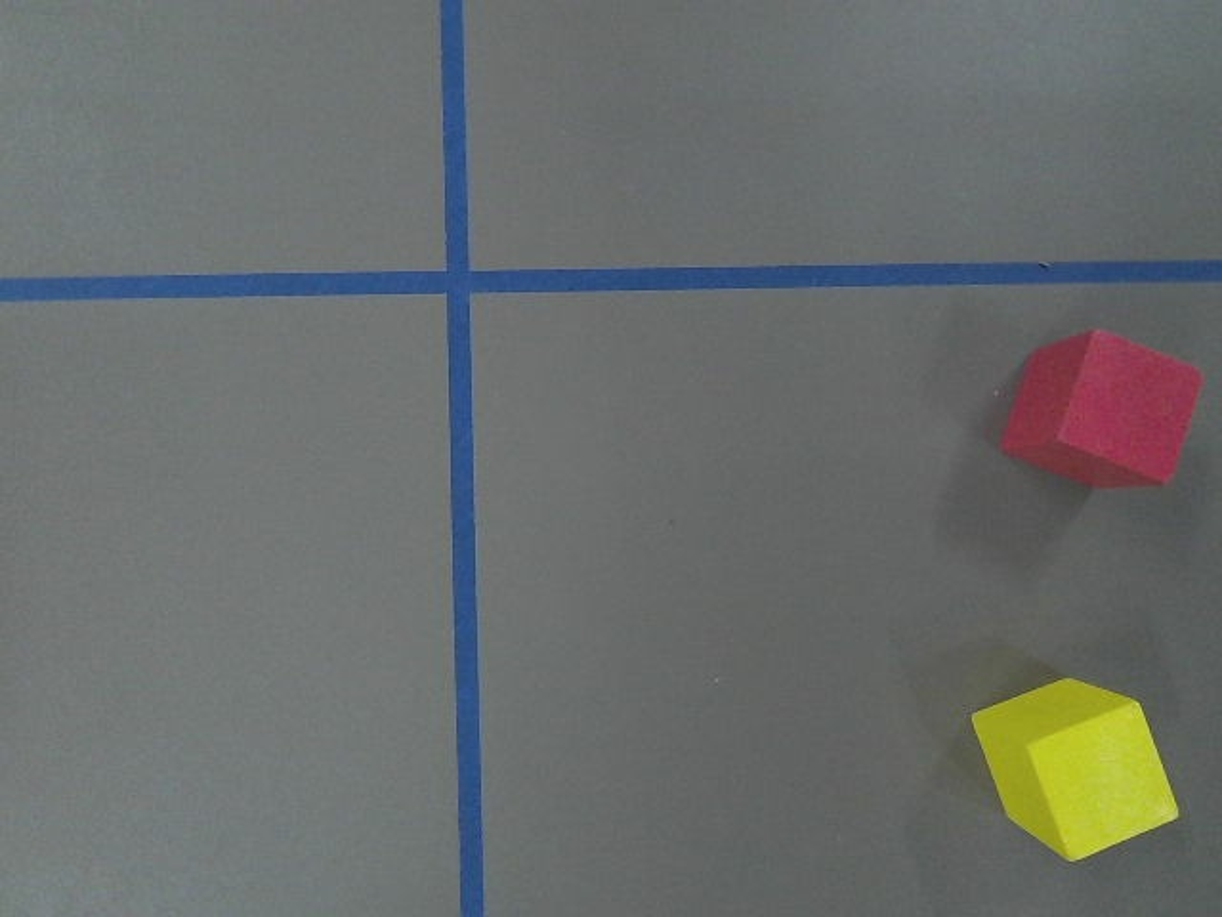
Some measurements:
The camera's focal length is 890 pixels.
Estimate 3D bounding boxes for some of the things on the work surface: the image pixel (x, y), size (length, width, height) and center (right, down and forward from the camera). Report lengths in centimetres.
- yellow cube: [1075, 765], [5.3, 5.2, 5.5], [18.8, 12.5, 37.0] cm
- red cube: [1093, 407], [5.5, 5.4, 5.1], [20.4, -1.8, 37.8] cm

